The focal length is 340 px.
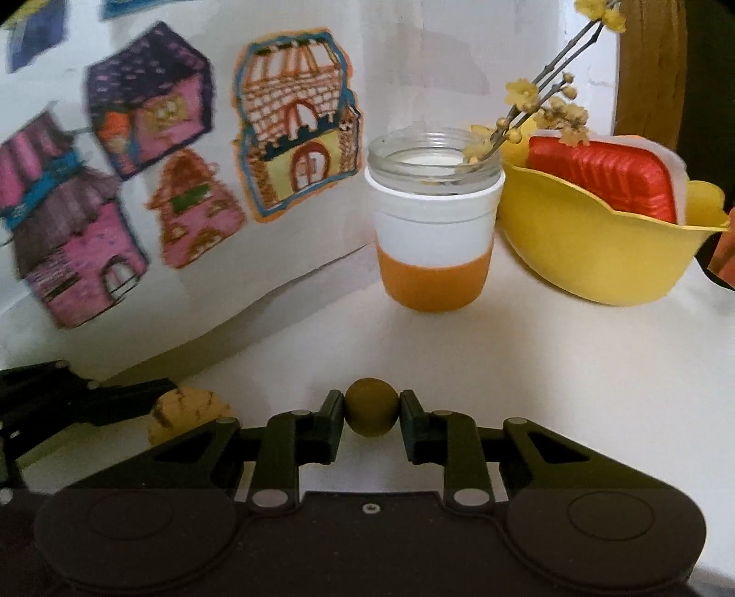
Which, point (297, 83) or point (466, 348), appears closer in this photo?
point (297, 83)

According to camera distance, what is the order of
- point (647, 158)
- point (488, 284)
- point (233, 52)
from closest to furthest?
point (233, 52) < point (647, 158) < point (488, 284)

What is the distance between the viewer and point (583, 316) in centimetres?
21.7

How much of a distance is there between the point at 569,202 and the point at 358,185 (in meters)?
0.131

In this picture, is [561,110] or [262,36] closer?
[262,36]

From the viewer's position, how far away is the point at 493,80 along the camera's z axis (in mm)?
227

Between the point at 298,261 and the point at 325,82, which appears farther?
the point at 298,261

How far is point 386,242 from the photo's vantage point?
0.210 metres

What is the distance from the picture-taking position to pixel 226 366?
8.43 inches

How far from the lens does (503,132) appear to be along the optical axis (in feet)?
0.533

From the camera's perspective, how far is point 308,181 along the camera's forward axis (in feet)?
0.614

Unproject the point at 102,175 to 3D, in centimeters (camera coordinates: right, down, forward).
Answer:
(-12.2, -6.4, 11.0)

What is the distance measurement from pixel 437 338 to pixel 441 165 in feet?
0.351

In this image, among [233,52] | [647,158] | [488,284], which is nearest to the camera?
[233,52]

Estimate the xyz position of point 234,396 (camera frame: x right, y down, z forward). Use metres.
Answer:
(-0.084, 0.049, 0.197)

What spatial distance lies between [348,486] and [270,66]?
0.215m

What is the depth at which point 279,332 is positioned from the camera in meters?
0.233

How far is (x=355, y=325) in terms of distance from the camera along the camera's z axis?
9.14 inches

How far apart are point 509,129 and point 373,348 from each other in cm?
15.1

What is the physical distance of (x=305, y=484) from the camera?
0.156 meters

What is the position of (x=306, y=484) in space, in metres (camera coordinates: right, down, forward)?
(-0.032, 0.084, 0.156)

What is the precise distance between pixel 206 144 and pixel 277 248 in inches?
3.08

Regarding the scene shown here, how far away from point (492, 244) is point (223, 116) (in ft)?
0.573
